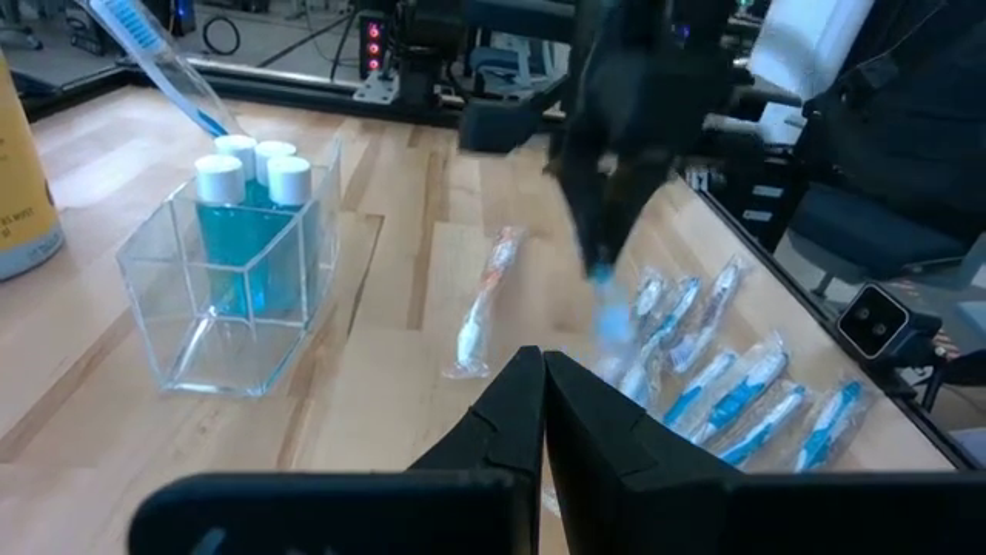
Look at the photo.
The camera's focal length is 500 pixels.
Ignoring sideways offset, the orange wrapped toothbrush at <481, 309> is ahead of the fingertips along the gripper's pointing direction by 237 millimeters.
Relative to the gripper, the orange wrapped toothbrush at <481, 309> is on the left.
